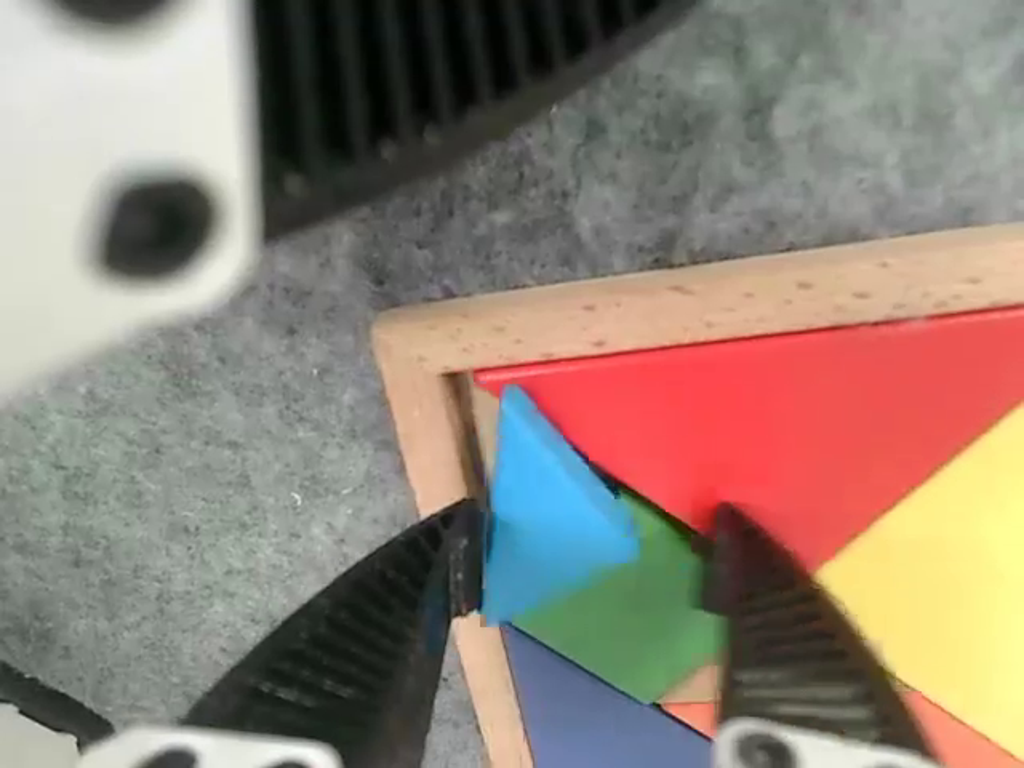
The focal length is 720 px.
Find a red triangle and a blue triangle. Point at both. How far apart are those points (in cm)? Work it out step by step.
Red triangle: pixel (812, 428), depth ≈ 11.6 cm
Blue triangle: pixel (564, 528), depth ≈ 12.1 cm
Gap across the image ≈ 4.2 cm
Depth gap = 12.1 - 11.6 = 0.5 cm
Distance = √(gap across the image² + depth gap²) = √(4.2² + 0.5²) = 4.2 cm
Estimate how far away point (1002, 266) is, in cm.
10.0
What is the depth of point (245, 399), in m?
0.130
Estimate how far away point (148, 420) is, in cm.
13.4
